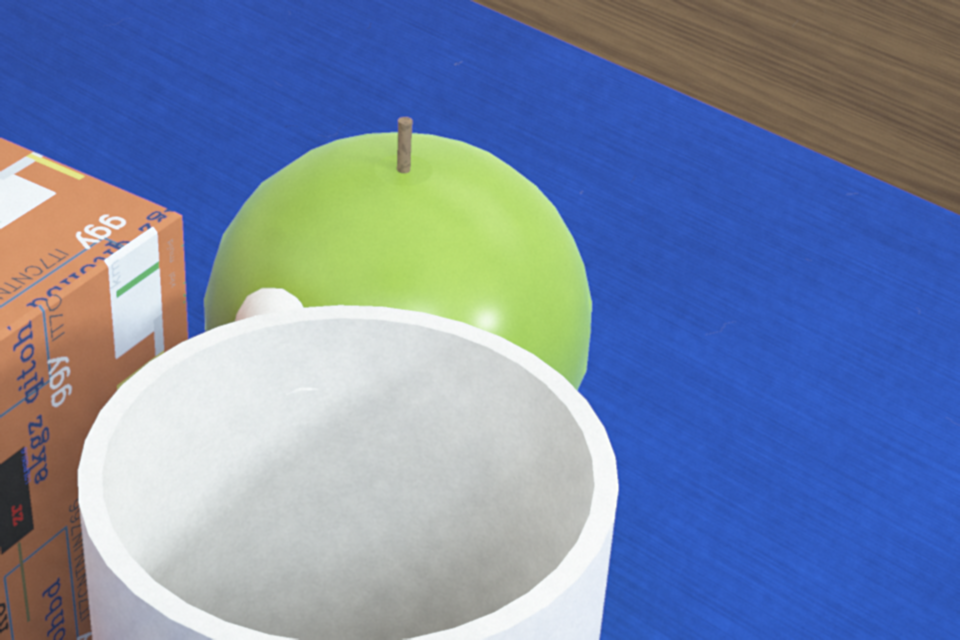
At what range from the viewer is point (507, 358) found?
26.9 cm

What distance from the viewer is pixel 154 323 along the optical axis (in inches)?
12.18

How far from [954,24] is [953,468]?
2.166m

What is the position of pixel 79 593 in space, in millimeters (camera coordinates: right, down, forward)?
(-67, 46, 319)

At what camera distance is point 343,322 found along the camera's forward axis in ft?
0.902

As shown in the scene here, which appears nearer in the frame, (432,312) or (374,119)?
(432,312)

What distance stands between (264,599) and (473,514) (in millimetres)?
39

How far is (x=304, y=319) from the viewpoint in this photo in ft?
0.898

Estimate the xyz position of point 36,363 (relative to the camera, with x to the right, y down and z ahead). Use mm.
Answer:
(-66, 7, 286)

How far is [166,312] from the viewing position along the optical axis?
311 millimetres

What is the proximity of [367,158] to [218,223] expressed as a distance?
0.107 metres

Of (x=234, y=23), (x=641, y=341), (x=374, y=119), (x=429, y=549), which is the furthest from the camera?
(x=234, y=23)

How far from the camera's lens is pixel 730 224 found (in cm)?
45.5

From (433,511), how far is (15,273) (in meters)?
0.073

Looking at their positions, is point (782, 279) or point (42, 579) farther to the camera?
point (782, 279)

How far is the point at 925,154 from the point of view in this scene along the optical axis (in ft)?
7.178

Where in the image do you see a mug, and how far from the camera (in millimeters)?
(346, 486), 294 millimeters

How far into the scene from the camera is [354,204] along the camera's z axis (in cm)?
33.4
